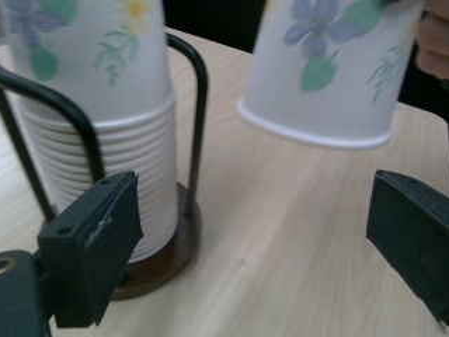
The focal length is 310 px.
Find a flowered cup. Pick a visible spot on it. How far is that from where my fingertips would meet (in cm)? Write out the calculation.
Where the fingertips would meet: pixel (250, 188), depth ≈ 11.4 cm
Flowered cup: pixel (334, 44), depth ≈ 11.0 cm
Forward = object depth - fingertip depth = 11.0 - 11.4 = -0.4 cm
Right of the fingertips ≈ 3.0 cm
Down from the fingertips ≈ -5.3 cm
Straight-line distance = √(forward² + right² + down²) = √((-0.4)² + 3.0² + (-5.3)²) = 6.1 cm
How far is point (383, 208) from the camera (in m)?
0.088
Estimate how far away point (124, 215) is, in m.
0.085
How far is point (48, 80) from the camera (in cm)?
11.2
